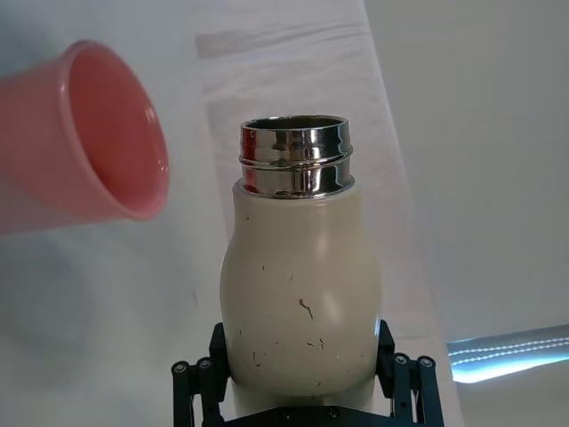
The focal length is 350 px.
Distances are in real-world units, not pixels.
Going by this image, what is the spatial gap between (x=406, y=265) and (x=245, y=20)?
527 millimetres

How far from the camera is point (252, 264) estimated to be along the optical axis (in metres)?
0.131

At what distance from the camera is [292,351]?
134 millimetres

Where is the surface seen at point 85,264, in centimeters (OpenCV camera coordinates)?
(-12.7, 2.9, 21.8)

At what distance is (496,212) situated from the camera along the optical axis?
0.751m

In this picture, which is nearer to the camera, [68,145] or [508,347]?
[68,145]

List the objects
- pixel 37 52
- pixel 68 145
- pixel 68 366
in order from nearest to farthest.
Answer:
pixel 68 145
pixel 68 366
pixel 37 52

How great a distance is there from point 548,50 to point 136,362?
3.034 ft

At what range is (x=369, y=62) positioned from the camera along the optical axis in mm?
617

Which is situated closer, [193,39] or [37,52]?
[37,52]

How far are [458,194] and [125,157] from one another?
2.484 ft

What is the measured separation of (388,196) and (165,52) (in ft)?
1.295

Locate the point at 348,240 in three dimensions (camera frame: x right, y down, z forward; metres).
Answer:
(0.022, 0.008, 0.129)

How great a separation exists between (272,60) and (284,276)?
0.594 metres

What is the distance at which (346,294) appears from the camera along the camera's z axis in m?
0.131

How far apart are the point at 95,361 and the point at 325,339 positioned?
156 millimetres

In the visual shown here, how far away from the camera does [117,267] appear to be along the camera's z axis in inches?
9.90

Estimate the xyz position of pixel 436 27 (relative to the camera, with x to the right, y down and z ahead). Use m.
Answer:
(0.313, -0.406, 0.733)

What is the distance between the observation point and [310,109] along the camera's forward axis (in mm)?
616

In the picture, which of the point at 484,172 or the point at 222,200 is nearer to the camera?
the point at 222,200

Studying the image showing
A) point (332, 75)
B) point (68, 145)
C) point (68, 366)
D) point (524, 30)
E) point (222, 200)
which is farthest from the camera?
point (524, 30)

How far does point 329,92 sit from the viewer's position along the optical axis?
61.7 cm

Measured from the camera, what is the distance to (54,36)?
0.231 metres
